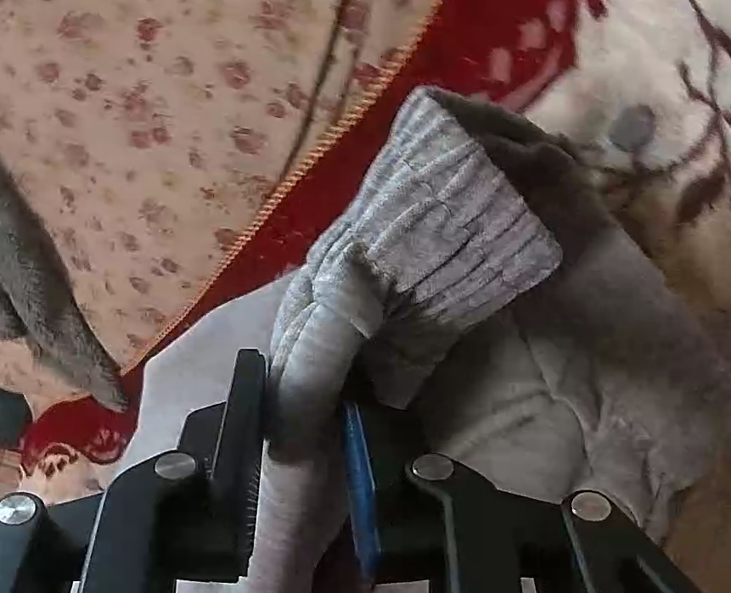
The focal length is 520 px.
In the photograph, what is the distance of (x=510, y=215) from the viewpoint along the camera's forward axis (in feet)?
0.34

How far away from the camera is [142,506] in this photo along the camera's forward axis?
6.8 cm

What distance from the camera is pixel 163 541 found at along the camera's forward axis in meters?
0.07

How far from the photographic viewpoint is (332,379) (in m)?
0.11

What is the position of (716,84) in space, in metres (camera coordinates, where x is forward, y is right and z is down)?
(0.150, 0.134, -0.071)

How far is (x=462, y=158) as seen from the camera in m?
0.10

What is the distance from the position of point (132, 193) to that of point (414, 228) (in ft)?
1.59

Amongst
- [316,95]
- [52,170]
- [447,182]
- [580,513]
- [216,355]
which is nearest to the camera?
[580,513]

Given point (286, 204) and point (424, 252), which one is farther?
point (286, 204)

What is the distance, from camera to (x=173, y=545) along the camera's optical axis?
0.225ft

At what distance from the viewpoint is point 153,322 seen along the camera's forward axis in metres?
0.62

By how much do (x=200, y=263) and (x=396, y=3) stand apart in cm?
33.5

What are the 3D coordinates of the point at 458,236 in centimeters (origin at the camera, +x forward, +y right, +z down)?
(10.8, 2.0, -1.2)

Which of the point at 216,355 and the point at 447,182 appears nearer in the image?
the point at 447,182

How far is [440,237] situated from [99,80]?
47.6 centimetres

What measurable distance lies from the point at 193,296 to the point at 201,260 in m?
0.05

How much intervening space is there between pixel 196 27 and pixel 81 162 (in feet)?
0.74

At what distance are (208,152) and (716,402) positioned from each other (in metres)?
0.44

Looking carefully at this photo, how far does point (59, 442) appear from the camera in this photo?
79.3cm

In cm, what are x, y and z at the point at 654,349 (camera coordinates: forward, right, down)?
(13.1, 8.2, 1.7)

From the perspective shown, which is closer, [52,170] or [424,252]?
[424,252]

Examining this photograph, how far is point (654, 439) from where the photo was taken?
12.5 centimetres

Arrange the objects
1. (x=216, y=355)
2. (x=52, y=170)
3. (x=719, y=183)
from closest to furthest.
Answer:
(x=719, y=183)
(x=216, y=355)
(x=52, y=170)
